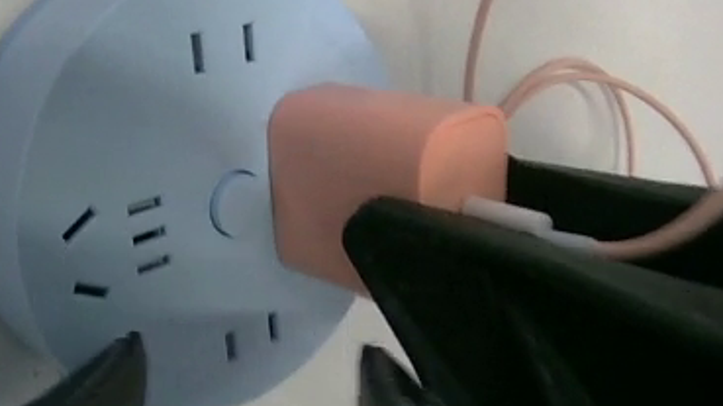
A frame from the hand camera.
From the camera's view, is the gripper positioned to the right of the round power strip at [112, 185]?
Yes.
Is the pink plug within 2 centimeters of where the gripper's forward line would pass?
No.
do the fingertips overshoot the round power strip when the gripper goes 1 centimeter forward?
No.
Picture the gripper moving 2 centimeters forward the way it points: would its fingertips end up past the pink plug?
No.
